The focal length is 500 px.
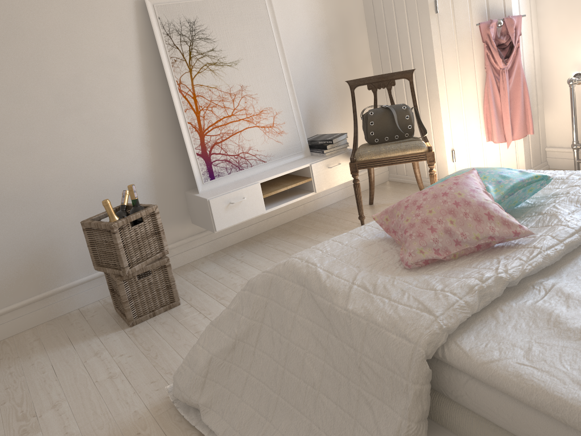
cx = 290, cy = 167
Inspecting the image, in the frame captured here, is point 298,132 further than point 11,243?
Yes

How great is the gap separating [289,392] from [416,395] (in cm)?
50

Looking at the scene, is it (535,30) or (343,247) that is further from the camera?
(535,30)

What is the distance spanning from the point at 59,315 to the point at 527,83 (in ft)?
10.7

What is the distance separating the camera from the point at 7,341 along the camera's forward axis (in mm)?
2567

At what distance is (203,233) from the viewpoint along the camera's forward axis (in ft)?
10.5

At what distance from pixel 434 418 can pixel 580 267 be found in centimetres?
55

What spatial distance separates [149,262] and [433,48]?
229 cm

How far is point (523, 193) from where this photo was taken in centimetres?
169

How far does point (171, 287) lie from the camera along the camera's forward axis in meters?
2.57

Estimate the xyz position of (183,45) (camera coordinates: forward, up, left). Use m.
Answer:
(2.97, 0.73, 0.63)

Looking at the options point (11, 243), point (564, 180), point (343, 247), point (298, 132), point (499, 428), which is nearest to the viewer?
point (499, 428)

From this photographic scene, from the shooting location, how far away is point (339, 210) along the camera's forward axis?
11.8 ft

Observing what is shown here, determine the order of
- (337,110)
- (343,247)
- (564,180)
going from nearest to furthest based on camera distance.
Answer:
(343,247)
(564,180)
(337,110)

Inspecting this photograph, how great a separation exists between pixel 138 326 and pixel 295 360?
1.29 m

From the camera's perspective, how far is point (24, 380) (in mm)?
2176

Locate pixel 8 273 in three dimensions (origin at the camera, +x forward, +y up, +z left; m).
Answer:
(2.60, -0.55, 1.46)

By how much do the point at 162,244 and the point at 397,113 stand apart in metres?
1.63

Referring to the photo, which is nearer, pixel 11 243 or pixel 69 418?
pixel 69 418

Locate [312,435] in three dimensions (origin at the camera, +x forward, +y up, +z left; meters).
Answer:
(1.33, -0.71, -0.06)

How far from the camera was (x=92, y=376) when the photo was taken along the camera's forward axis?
6.93ft

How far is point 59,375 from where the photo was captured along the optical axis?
216 cm

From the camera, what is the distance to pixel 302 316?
1479 millimetres
